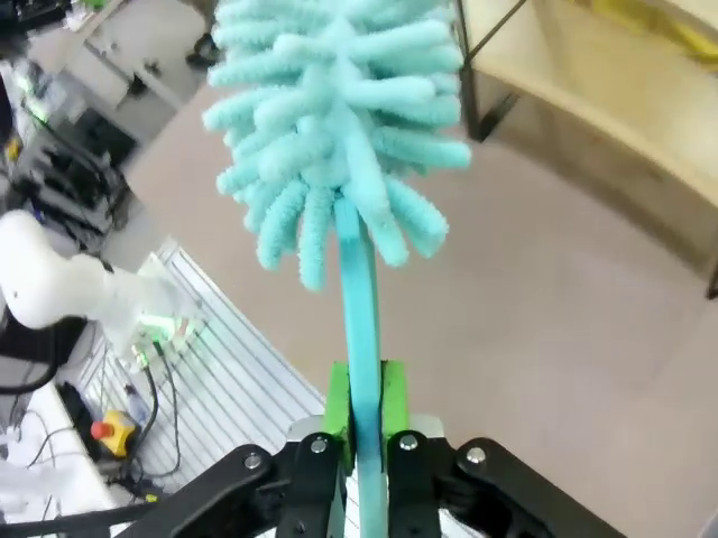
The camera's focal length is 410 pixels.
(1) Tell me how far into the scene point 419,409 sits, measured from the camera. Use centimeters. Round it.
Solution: Close to 47 cm.
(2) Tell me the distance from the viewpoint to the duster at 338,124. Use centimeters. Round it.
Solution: About 9 cm.
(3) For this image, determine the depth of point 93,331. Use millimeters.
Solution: That's 1864 mm.
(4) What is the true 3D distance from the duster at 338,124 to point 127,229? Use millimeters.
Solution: ~2395 mm
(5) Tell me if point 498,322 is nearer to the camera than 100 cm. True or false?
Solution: True
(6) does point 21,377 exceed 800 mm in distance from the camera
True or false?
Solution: True
